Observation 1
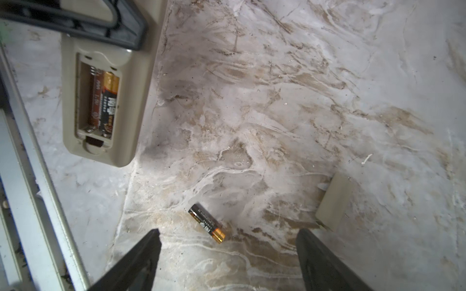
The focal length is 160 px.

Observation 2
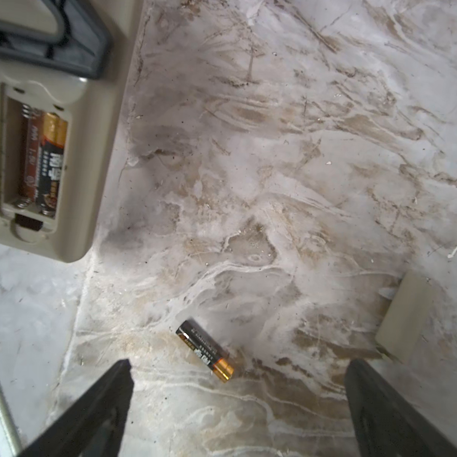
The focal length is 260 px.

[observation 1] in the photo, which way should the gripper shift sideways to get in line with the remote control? Left.
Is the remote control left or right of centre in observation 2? Left.
